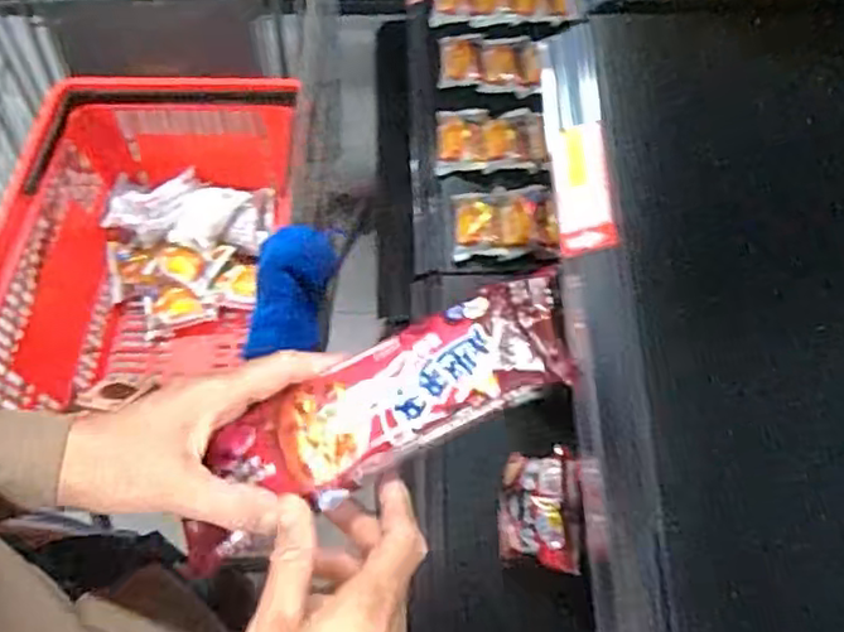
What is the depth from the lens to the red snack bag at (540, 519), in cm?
89.6
